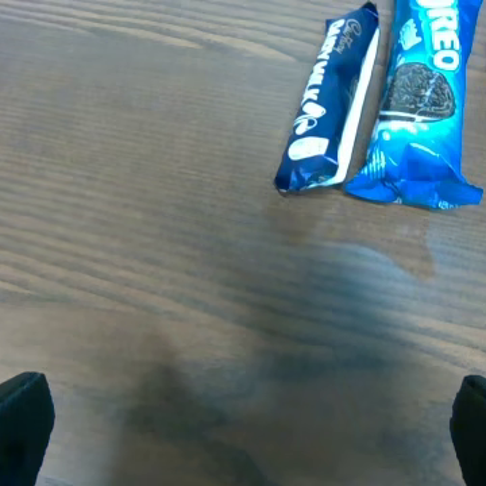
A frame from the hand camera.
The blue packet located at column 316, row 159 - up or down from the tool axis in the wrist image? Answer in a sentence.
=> For the jaws to point directly at the blue packet located at column 316, row 159, the camera frame direction is up.
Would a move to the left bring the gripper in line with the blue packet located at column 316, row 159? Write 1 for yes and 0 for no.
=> 0
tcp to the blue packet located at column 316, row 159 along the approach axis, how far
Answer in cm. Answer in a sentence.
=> To be level with the blue packet located at column 316, row 159, the gripper must still advance 13.3 centimetres.
